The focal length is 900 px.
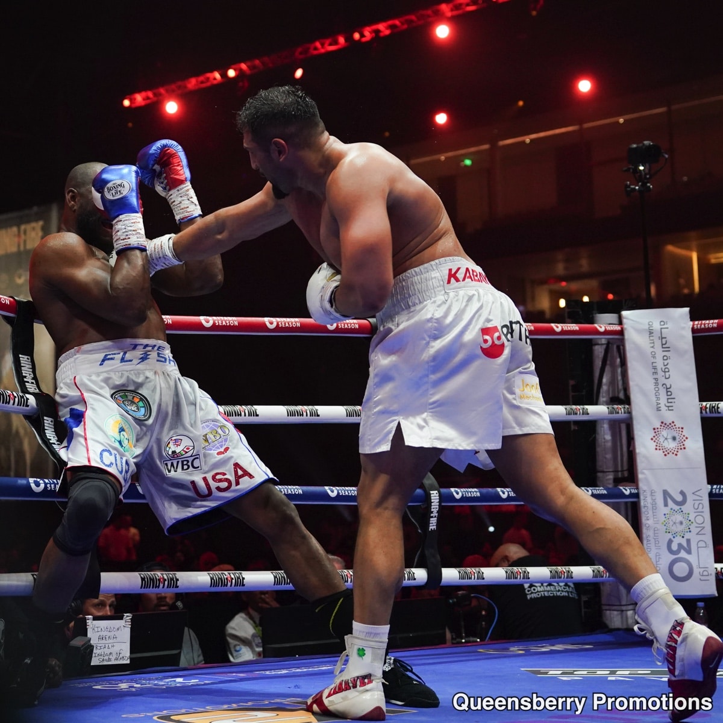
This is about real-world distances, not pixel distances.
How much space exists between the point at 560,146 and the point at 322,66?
9.54 ft

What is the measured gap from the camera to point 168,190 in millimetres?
2363

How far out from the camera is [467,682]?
6.44 ft

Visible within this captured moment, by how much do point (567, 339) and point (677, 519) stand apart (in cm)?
72

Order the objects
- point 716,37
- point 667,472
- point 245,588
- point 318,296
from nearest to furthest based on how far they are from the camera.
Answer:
point 318,296
point 245,588
point 667,472
point 716,37

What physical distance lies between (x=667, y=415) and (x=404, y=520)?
17.7 feet

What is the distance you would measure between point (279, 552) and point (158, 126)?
7902 millimetres

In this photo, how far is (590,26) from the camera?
362 inches

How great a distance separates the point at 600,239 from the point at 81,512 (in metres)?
8.54

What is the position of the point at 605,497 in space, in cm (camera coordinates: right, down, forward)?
(78, 43, 288)

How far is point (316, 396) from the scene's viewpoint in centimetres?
995

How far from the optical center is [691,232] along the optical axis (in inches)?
366

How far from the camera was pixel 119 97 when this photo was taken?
8.90m

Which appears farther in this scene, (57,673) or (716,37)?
(716,37)

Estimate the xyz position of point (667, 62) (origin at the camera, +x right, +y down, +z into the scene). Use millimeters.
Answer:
(3131, -3050, 9211)

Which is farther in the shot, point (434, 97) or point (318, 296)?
point (434, 97)

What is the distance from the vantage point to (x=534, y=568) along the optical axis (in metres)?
2.68

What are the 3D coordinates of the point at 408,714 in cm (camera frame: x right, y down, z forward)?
(9, 65, 165)

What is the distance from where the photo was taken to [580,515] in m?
1.73

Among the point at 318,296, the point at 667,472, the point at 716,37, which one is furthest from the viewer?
the point at 716,37

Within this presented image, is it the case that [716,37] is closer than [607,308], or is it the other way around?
[607,308]

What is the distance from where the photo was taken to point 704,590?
281cm

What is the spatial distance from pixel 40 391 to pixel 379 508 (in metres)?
0.88
